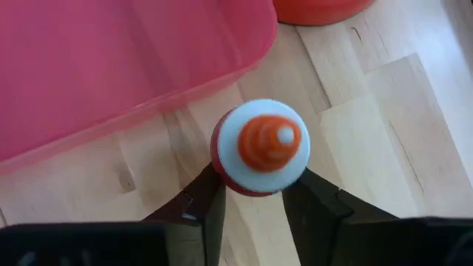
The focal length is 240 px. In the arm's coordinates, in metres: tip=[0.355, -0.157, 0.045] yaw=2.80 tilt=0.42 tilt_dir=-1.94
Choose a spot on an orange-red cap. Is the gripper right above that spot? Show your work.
Orange-red cap: at (260, 146)
Going straight down, the gripper lands at: (258, 173)
Offset right in the picture ≈ -0.004 m
Offset up in the picture ≈ 0.012 m
Picture right, in the arm's axes = (cos(yaw), sin(yaw)) = (cos(2.80), sin(2.80)) = (-0.942, 0.335)
Picture up, in the arm's axes = (-sin(yaw), cos(yaw)) = (-0.335, -0.942)
Move = offset right × picture right + offset up × picture up = -0.004 × (-0.942, 0.335) + 0.012 × (-0.335, -0.942) = (0.000, -0.013) m
Goal = tip + move = (0.355, -0.157) + (0.000, -0.013) = (0.355, -0.170) m
Length of the move = √(0.000² + (-0.013)²) = 0.013 m
Lined up (within 0.02 m)? 0.013 < 0.02, so yes
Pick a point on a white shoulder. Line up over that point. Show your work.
White shoulder: at (233, 157)
Going straight down, the gripper lands at: (258, 173)
Offset right in the picture ≈ -0.012 m
Offset up in the picture ≈ 0.010 m
Picture right, in the arm's axes = (cos(yaw), sin(yaw)) = (cos(2.80), sin(2.80)) = (-0.942, 0.335)
Picture up, in the arm's axes = (-sin(yaw), cos(yaw)) = (-0.335, -0.942)
Move = offset right × picture right + offset up × picture up = -0.012 × (-0.942, 0.335) + 0.010 × (-0.335, -0.942) = (0.008, -0.013) m
Goal = tip + move = (0.355, -0.157) + (0.008, -0.013) = (0.363, -0.170) m
Length of the move = √(0.008² + (-0.013)²) = 0.015 m
Lined up before the move (within 0.02 m)? 0.015 < 0.02, so yes
